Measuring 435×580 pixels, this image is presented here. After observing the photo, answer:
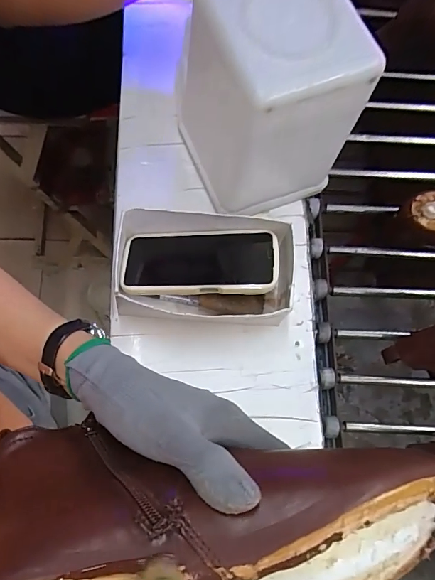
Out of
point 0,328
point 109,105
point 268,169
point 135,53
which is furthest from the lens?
point 109,105

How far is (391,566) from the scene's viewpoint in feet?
0.652

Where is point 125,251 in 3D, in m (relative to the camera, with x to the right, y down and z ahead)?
(-0.116, -0.037, 0.494)

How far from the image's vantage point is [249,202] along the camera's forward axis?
521 mm

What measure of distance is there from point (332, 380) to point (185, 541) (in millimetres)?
360

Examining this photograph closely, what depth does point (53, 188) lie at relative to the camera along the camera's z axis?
102.0 centimetres

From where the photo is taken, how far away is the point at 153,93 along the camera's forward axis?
58.6 centimetres

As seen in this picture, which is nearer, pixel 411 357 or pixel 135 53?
pixel 411 357

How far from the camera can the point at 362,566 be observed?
0.186 m

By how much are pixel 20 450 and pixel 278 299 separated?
335mm

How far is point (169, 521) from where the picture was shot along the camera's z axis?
0.540ft

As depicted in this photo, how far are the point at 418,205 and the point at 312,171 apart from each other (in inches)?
5.73

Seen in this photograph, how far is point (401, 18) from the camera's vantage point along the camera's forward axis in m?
0.674

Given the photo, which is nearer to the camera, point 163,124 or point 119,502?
point 119,502

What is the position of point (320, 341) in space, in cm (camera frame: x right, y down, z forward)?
(12.3, 7.4, 51.7)

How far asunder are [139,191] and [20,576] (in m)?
0.456

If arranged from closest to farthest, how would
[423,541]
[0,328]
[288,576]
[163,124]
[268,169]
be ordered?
1. [288,576]
2. [423,541]
3. [0,328]
4. [268,169]
5. [163,124]

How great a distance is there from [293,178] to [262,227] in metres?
0.079

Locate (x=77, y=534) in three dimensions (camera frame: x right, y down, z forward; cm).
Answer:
(-6.4, 11.2, 15.6)

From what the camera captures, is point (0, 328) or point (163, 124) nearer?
point (0, 328)

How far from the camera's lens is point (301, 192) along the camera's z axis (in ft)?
1.786

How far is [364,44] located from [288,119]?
0.274 feet

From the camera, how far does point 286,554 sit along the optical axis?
0.163 metres
